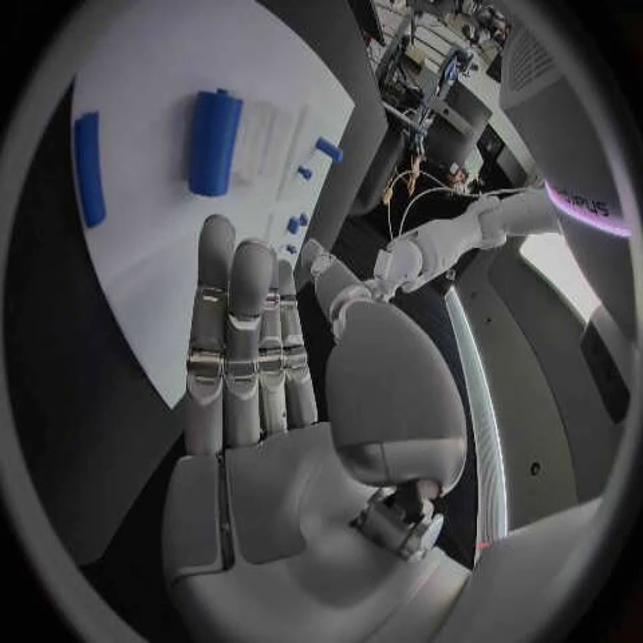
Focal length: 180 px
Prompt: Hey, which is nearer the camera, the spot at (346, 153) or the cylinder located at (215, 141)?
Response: The cylinder located at (215, 141) is in front.

